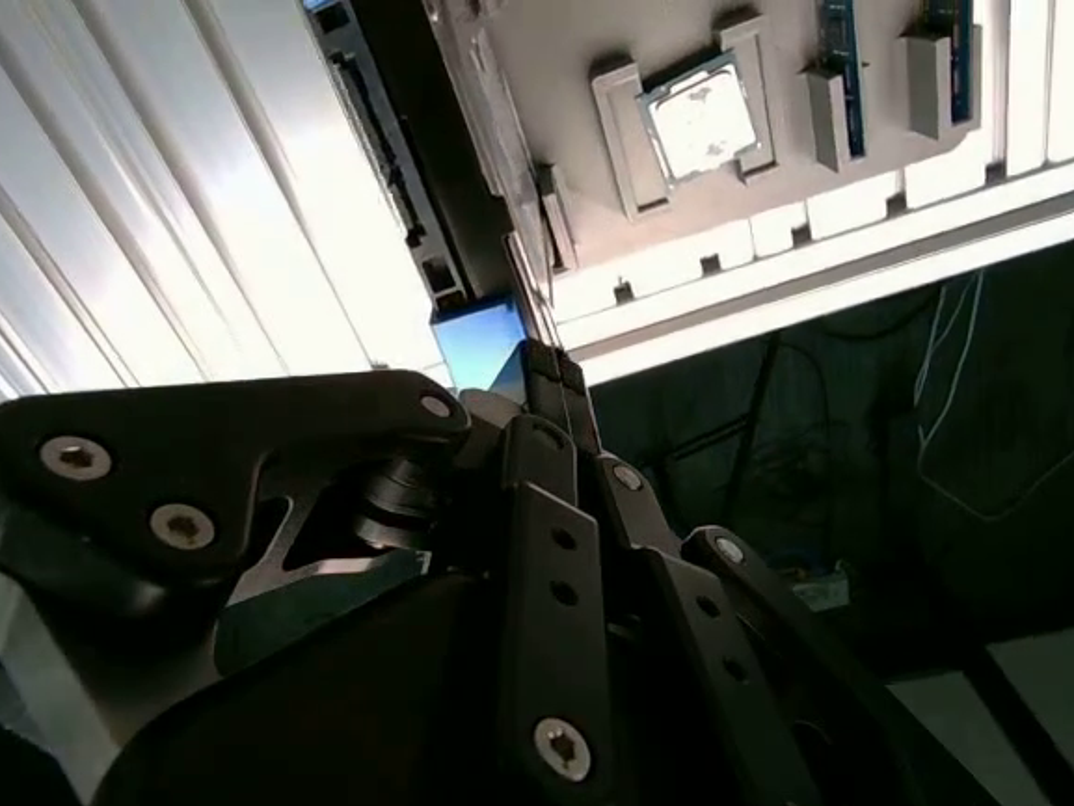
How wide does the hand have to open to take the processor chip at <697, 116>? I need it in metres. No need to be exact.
That'd be about 0.04 m.

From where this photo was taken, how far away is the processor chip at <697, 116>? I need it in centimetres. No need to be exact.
27 cm.

